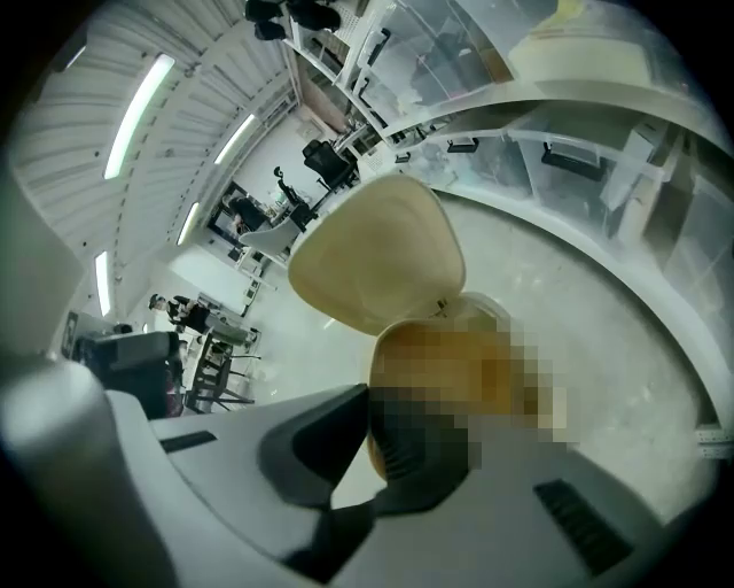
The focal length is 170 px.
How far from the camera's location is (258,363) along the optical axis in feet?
5.745

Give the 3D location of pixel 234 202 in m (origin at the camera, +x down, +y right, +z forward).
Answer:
(-1.460, -2.034, 2.027)

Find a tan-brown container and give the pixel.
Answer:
[459,346]

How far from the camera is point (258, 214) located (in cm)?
235.0

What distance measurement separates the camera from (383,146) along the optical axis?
961 millimetres

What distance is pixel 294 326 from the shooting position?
5.245 ft

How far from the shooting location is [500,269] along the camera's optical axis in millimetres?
604

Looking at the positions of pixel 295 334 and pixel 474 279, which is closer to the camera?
pixel 474 279

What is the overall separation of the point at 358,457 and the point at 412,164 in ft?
5.015

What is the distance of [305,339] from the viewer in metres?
1.335

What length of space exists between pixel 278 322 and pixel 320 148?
269.7cm

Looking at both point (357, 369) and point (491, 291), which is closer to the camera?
point (491, 291)

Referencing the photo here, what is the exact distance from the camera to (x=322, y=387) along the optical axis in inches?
36.77

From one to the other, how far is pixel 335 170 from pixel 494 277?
110.40 inches

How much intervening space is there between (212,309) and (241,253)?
75.55 inches

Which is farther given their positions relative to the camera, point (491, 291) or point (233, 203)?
point (233, 203)

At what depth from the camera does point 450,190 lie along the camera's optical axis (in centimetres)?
83.4

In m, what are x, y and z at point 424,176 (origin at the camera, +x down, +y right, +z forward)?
(-0.765, 0.351, 0.917)
